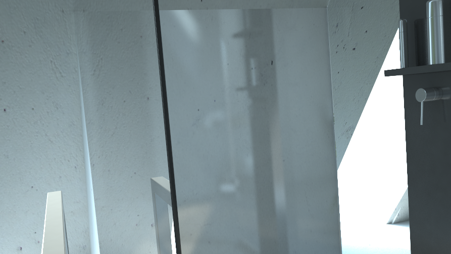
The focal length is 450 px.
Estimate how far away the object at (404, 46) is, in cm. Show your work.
Endpoints: (403, 19), (404, 68)
Physical span ≈ 14.7 cm
Apparent span = √((404 - 403)² + (68 - 19)²) = 49 px
Depth = focal length · physical span / apparent span = 450 · 14.7 / 49 = 135.0 cm
